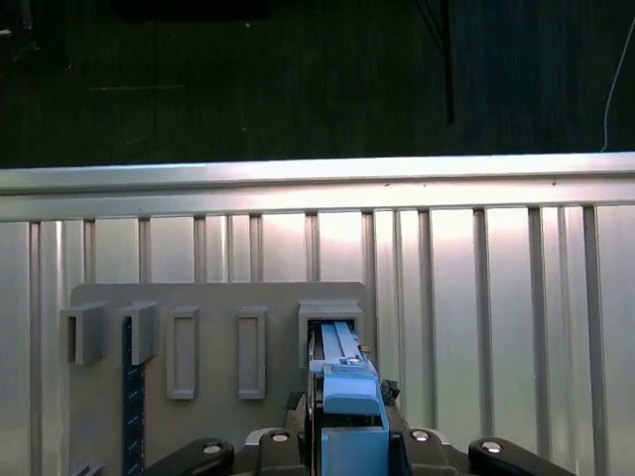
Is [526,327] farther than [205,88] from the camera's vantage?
No

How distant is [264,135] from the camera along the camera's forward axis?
3.529 ft

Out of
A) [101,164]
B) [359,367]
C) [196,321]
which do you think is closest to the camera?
[359,367]

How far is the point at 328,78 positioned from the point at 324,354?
3.441ft

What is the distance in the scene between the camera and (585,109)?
3.617 ft

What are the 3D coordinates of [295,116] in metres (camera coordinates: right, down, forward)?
(-0.058, -0.349, 1.079)

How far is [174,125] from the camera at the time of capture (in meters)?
1.075

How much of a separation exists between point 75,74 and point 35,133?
0.647ft

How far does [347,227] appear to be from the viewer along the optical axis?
10.98 inches

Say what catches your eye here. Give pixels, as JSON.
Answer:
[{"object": "disk", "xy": [342, 362]}]

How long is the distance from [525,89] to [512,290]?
3.438 ft

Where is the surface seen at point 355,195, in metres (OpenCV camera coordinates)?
(0.028, -0.034, 0.279)

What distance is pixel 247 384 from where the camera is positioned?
0.261 meters

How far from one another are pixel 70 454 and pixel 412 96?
1.080 m

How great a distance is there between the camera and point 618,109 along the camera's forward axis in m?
1.105

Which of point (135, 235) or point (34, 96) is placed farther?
point (34, 96)

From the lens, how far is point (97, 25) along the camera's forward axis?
1.079 meters

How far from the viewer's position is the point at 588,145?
109.5 centimetres
